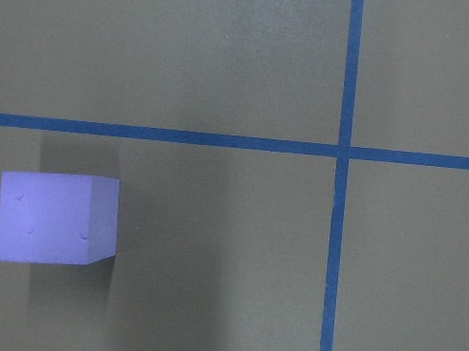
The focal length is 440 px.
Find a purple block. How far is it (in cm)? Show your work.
Pixel: (55, 216)
Opposite edges: (55, 262), (59, 174)
Apparent span = √((59 - 55)² + (262 - 174)²) = 88 px
True span ≈ 5.9 cm
Depth = focal length × true span / apparent span = 440 × 5.9 / 88 = 29.5 cm
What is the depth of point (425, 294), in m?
0.356
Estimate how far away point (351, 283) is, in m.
0.356
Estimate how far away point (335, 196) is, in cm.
35.9
